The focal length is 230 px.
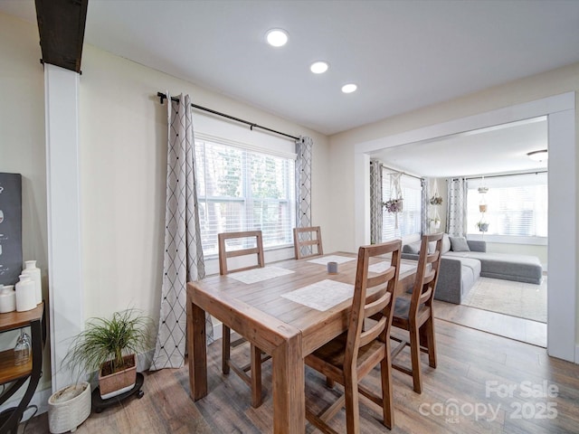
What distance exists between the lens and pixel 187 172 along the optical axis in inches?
79.4

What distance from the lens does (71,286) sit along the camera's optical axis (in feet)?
5.15

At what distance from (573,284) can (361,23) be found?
273cm

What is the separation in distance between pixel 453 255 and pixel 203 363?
5491 mm

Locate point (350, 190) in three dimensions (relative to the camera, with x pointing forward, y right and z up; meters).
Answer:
(3.50, 0.93, 0.41)

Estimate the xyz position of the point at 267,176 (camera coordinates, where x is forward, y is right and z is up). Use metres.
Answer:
(2.93, -0.28, 0.51)

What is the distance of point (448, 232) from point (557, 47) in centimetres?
625

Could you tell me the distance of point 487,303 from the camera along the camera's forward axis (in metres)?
3.33

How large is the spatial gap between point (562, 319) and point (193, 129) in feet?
12.2

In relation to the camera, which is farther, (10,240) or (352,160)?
(352,160)

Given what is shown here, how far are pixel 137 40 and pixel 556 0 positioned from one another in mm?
2695

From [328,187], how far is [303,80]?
1.88 metres

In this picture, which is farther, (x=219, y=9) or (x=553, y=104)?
(x=553, y=104)

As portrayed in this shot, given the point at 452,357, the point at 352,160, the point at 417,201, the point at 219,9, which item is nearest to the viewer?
the point at 219,9

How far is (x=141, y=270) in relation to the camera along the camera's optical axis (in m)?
1.94

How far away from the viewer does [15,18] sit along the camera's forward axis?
148 cm

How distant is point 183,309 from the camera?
6.52 feet

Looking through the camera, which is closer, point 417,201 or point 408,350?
point 408,350

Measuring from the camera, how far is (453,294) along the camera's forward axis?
3.30 metres

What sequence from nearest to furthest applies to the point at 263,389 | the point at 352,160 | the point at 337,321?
the point at 337,321 < the point at 263,389 < the point at 352,160

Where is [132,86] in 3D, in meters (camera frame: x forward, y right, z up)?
(1.90, -1.30, 1.08)

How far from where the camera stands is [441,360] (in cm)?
201

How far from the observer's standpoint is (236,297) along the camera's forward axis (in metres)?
1.35
